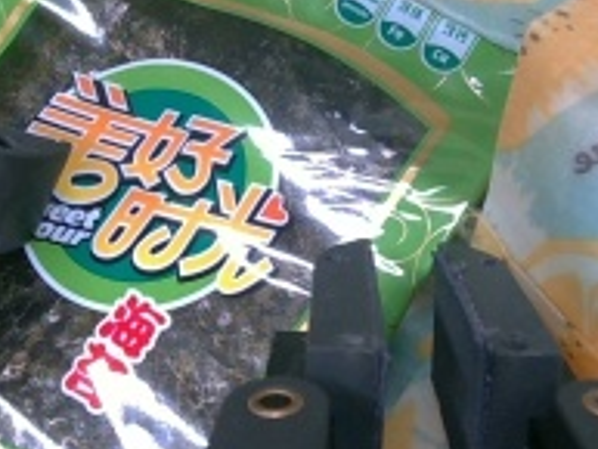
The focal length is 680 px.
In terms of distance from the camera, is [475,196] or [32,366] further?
[32,366]

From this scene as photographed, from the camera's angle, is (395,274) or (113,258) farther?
(113,258)

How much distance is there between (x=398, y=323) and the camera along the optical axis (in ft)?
0.30

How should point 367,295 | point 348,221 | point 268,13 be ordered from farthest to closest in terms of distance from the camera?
point 268,13 > point 348,221 > point 367,295

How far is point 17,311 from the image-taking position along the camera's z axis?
0.414 ft

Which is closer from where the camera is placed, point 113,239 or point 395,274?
point 395,274

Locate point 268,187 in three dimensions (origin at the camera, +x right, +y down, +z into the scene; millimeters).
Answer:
(-5, -7, 125)

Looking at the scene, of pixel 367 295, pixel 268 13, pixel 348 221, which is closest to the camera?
pixel 367 295

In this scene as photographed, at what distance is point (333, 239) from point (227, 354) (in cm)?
2.5

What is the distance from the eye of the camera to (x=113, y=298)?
0.12 metres

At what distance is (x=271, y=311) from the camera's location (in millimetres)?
104

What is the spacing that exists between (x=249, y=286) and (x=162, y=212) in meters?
0.02

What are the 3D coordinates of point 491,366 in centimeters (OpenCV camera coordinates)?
(2.0, 1.5, 6.7)

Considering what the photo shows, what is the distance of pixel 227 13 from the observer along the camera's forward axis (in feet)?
0.46

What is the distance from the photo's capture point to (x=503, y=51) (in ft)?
0.40

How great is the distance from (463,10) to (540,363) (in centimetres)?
8.3

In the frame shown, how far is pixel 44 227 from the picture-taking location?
0.13m

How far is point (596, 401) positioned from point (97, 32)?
0.395 feet

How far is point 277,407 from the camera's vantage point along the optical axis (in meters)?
0.07

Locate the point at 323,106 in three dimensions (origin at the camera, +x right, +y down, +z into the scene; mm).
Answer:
(5, -22, 129)

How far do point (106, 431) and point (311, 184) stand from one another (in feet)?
0.18

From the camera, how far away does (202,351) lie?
0.12 m

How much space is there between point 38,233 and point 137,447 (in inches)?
1.89
